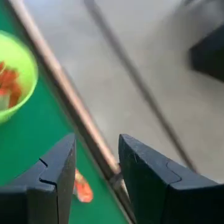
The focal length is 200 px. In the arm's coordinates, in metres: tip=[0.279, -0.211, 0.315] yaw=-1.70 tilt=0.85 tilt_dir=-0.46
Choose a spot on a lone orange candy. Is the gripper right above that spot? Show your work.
Lone orange candy: at (83, 187)
Where the gripper would land: (29, 186)
Error right in the picture ≈ 0.100 m
Error up in the picture ≈ 0.000 m
Picture right, in the arm's axes = (cos(yaw), sin(yaw)) = (cos(-1.70), sin(-1.70)) = (-0.129, -0.992)
Picture up, in the arm's axes = (-sin(yaw), cos(yaw)) = (0.992, -0.129)
Move = error right × picture right + error up × picture up = 0.100 × (-0.129, -0.992) + 0.000 × (0.992, -0.129) = (-0.013, -0.099) m
Target = tip + move = (0.279, -0.211) + (-0.013, -0.099) = (0.266, -0.310) m
Length of the move = √((-0.013)² + (-0.099)²) = 0.100 m
Lined up (within 0.02 m)? 0.100 ≥ 0.02, so no
